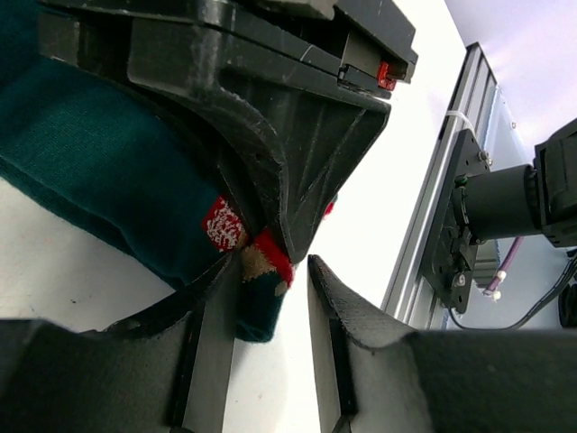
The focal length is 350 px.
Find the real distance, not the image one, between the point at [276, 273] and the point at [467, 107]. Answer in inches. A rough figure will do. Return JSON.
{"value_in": 15}

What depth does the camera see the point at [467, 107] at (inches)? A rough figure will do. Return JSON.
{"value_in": 17}

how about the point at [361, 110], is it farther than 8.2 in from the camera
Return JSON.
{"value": false}

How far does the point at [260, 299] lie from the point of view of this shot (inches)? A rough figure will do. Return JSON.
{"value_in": 6}

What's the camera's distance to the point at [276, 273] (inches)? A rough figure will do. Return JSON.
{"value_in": 6}

